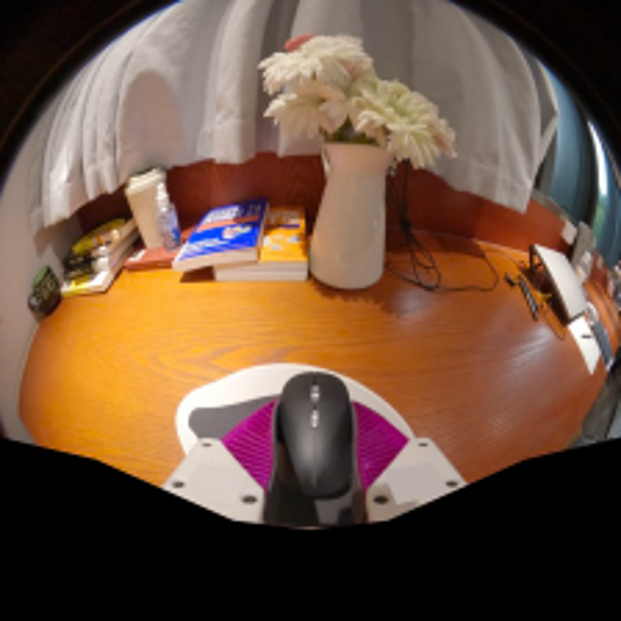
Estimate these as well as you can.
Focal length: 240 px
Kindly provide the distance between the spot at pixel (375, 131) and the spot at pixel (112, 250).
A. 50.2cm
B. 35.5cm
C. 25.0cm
A

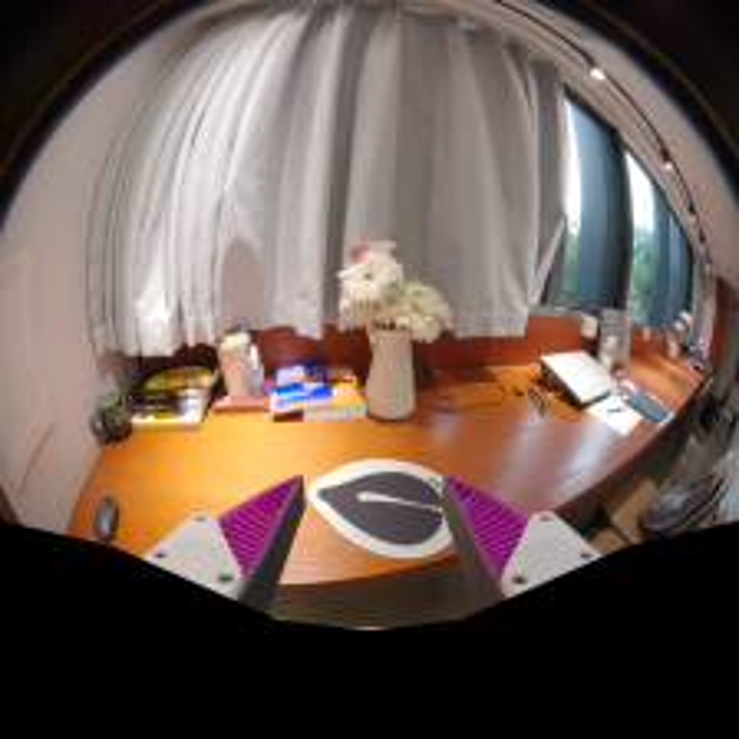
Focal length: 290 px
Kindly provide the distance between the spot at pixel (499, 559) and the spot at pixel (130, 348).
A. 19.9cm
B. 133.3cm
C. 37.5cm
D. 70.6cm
D

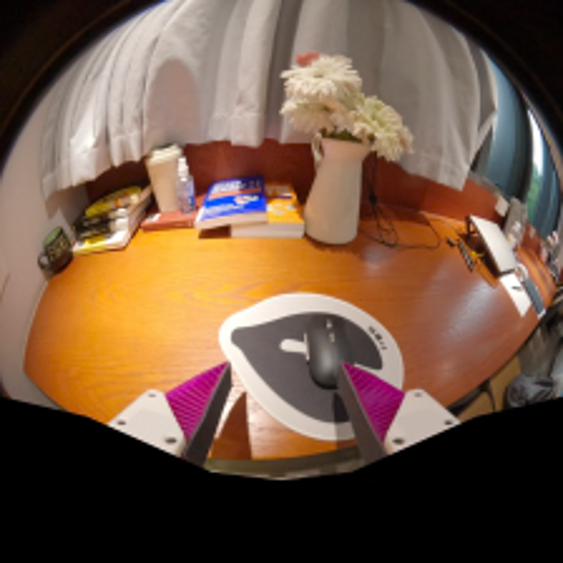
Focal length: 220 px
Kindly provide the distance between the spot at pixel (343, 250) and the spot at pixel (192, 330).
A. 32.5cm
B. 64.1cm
A

